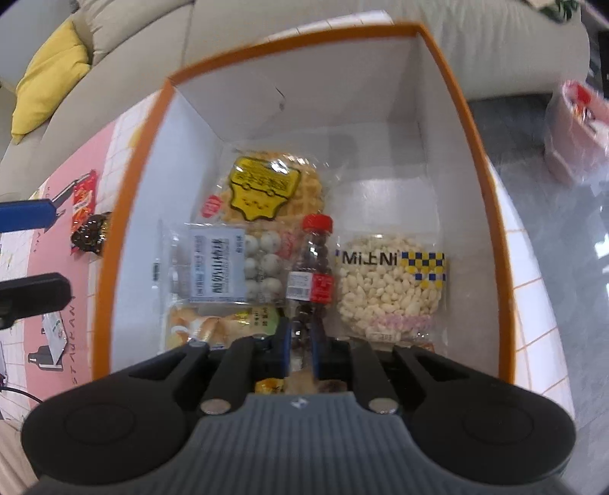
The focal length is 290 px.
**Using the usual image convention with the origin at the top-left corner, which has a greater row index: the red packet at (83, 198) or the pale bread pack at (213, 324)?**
the pale bread pack

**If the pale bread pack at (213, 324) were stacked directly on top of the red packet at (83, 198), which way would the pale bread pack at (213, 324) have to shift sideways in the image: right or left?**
left

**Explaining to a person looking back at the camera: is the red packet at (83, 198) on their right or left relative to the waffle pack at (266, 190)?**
right

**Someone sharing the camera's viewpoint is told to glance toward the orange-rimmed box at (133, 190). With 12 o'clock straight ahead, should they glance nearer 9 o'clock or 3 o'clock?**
9 o'clock

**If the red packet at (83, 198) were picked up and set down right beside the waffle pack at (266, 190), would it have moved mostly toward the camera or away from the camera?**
toward the camera

